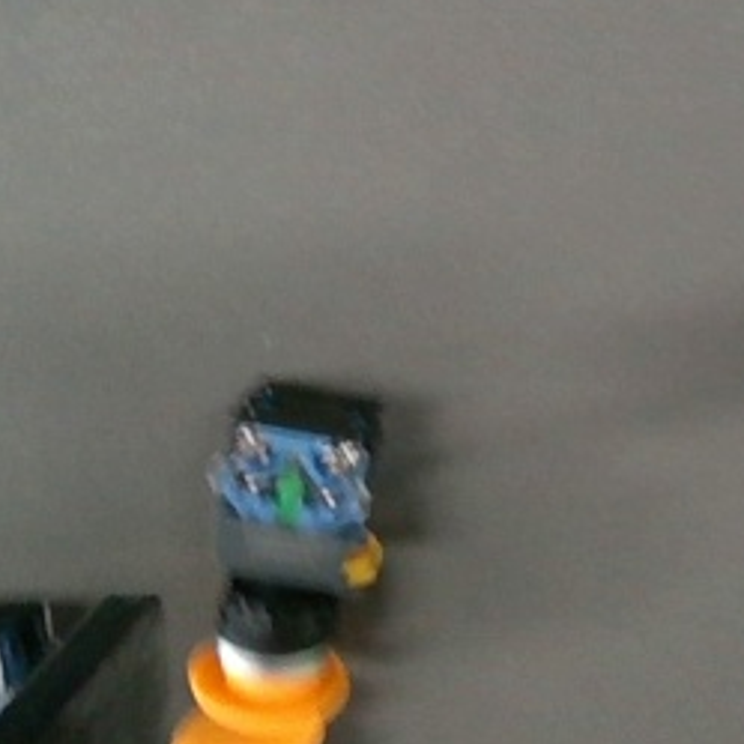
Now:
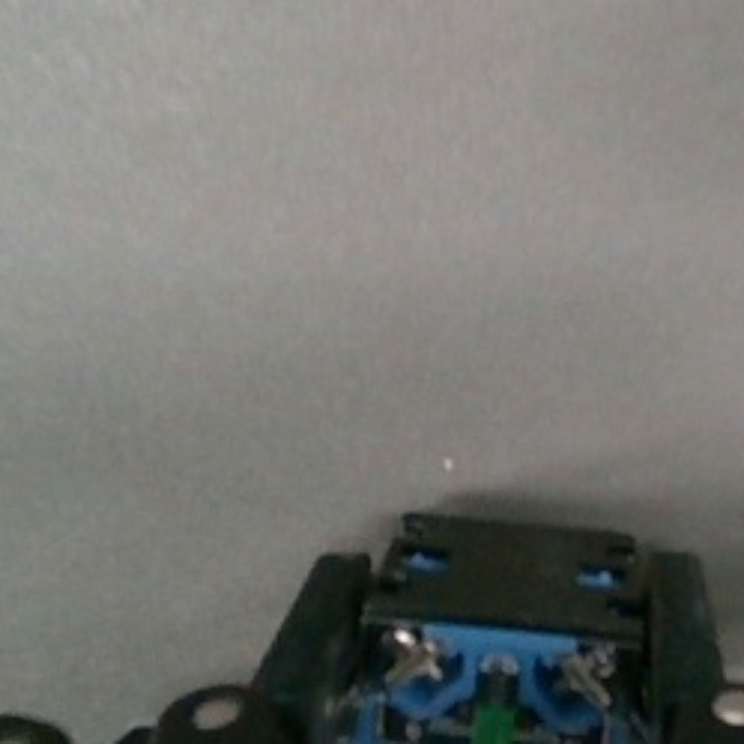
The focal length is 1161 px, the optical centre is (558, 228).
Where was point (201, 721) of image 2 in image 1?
on the gripper
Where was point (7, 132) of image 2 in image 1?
[6, 150]
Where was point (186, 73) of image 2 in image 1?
[110, 119]
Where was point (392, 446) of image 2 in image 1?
[231, 332]
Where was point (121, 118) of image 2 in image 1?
[72, 143]
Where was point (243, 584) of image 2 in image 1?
[146, 410]
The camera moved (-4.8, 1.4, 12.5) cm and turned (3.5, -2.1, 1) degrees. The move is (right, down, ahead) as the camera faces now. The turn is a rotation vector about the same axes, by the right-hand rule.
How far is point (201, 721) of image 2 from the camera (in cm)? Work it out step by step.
In image 1: it moves with the camera, so can't triangulate
Depth ≈ 11.5 cm
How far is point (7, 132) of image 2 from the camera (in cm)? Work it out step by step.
In image 1: (6, 150)
Lens distortion: small
Without the rotation = (6, 150) rotated by (-3.5, 2.1, -1) degrees = (58, 231)
Disparity in y = 231 − 132 = 99 px
Pixels from centre = 231 − 228 = 3 px
Depth = (focal length × move down − pixels from centre × move ahead) / disparity = (1161 × 1.4 − 3 × 12.5) / 99 = (1625.4 − 37.5) / 99 = 1587.9 / 99 = 16.0 cm
